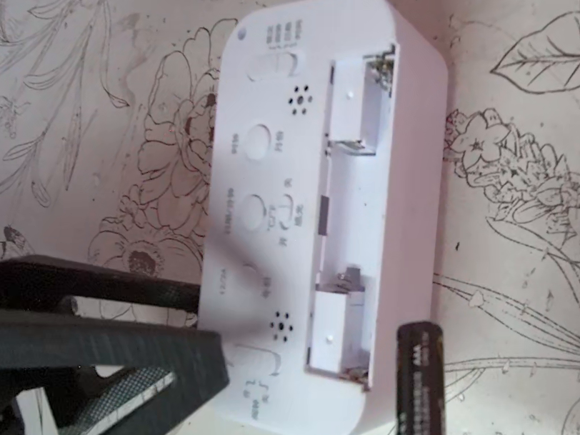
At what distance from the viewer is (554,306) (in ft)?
0.478

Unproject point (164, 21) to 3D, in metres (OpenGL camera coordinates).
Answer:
(-0.063, 0.099, -0.306)

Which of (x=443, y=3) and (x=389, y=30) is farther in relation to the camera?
(x=443, y=3)

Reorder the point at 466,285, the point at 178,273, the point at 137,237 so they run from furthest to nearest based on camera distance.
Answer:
the point at 137,237, the point at 178,273, the point at 466,285

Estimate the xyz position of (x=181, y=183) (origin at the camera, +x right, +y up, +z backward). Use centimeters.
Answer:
(-5.3, 1.5, -28.2)

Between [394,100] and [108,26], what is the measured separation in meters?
0.244

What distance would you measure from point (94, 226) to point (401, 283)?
22.7cm

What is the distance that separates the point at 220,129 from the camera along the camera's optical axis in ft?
0.631

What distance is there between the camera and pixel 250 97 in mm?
184

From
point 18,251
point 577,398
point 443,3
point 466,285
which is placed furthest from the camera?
point 18,251

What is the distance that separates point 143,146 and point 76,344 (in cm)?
18.4

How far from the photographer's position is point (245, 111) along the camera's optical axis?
185 mm

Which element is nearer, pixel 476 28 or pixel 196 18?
pixel 476 28

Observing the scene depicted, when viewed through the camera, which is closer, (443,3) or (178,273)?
(443,3)

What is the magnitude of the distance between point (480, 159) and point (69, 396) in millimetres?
173

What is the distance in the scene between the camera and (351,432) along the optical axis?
14.2 cm

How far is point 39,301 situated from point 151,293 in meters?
0.037

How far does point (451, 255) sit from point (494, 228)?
0.019 meters

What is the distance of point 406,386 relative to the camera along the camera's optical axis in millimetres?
89

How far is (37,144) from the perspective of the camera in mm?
381

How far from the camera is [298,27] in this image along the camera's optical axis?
0.173m

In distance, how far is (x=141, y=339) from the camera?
139 mm

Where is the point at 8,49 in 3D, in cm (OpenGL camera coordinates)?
(-18.8, 10.7, -41.9)
